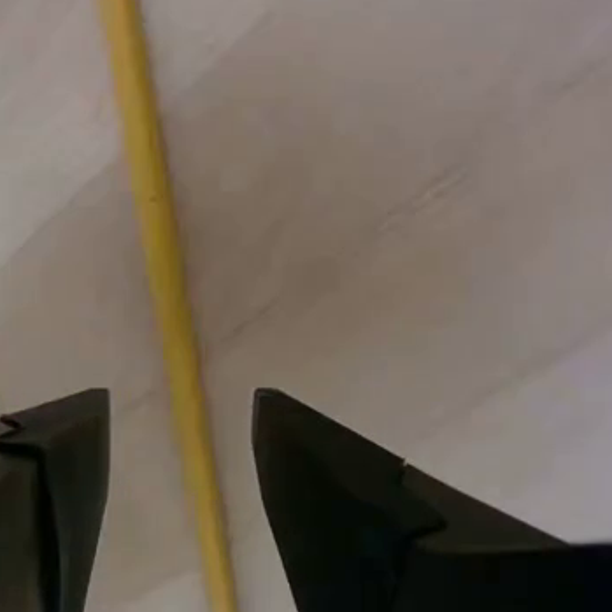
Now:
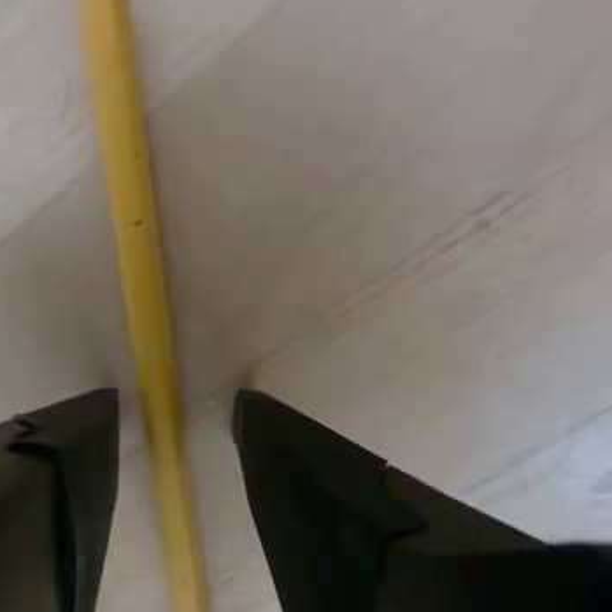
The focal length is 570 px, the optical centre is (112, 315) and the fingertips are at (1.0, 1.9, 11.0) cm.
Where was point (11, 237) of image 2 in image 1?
[58, 215]
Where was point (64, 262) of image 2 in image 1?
[97, 232]
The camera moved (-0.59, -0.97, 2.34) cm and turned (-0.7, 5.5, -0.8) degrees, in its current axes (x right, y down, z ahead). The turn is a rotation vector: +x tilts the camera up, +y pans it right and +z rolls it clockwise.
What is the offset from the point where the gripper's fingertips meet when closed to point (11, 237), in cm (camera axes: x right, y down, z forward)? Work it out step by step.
Same point in image 1: (58, 215)
Lens distortion: small
Corrected for the turn = (58, 215) rotated by (0.7, -5.5, 0.8) degrees = (3, 205)
Disparity in y = 205 - 237 = -32 px
Pixels from centre = 205 - 315 = -110 px
Depth = (focal length * move down - pixels from centre * move ahead) / disparity = (570 * (-0.97) - (-110) * 2.34) / (-32) = (-552.9 - (-257.4)) / (-32) = -295.5 / (-32) = 9.2 cm
Right of the camera = (x - centre x) * depth / focal length = (11 - 112) * 9.2 / 570 = -1.6 cm
Down from the camera = (y - centre y) * depth / focal length = (237 - 315) * 9.2 / 570 = -1.3 cm
Offset = (right, down, depth) - fingertips = (-1.6, -1.3, 9.2) - (1.0, 1.9, 11.0) = (-2.6, -3.2, -1.8) cm
Between the fingers? no
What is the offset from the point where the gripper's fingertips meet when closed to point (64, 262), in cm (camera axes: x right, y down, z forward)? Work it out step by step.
Same point in image 1: (97, 232)
Lens distortion: small
Corrected for the turn = (97, 232) rotated by (0.7, -5.5, 0.8) degrees = (43, 224)
Disparity in y = 224 - 262 = -38 px
Pixels from centre = 224 - 315 = -91 px
Depth = (focal length * move down - pixels from centre * move ahead) / disparity = (570 * (-0.97) - (-91) * 2.34) / (-38) = (-552.9 - (-212.94)) / (-38) = -339.96 / (-38) = 8.9 cm
Right of the camera = (x - centre x) * depth / focal length = (64 - 112) * 8.9 / 570 = -0.7 cm
Down from the camera = (y - centre y) * depth / focal length = (262 - 315) * 8.9 / 570 = -0.8 cm
Offset = (right, down, depth) - fingertips = (-0.7, -0.8, 8.9) - (1.0, 1.9, 11.0) = (-1.7, -2.7, -2.1) cm
Between the fingers? no
